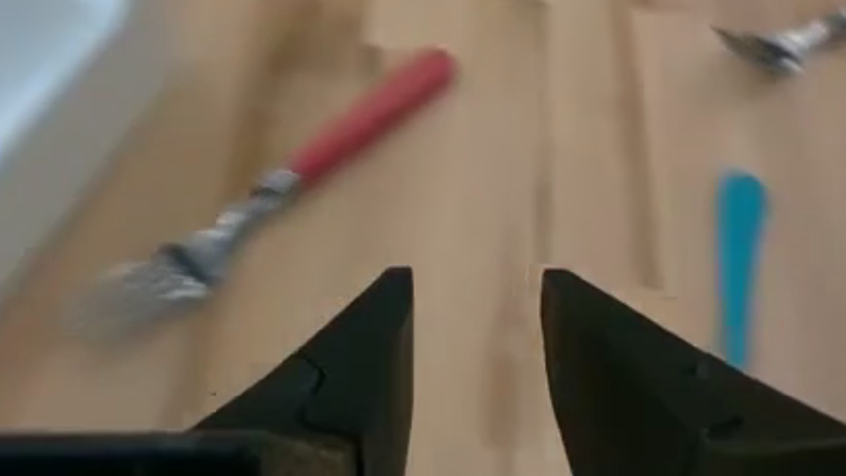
Prompt: The red handle near (425, 73): how far in front of the fingers, along the direction the hand points, in meters? Number only.
Response: 0.20

